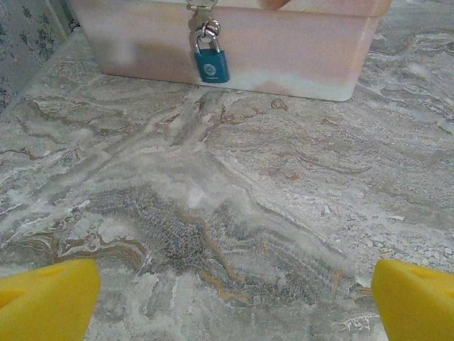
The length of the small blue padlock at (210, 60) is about 0.05 metres.
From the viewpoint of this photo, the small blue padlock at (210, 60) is 0.22 metres away.
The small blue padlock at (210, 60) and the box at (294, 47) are 0.06 metres apart.
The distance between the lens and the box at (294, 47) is 0.21 metres.
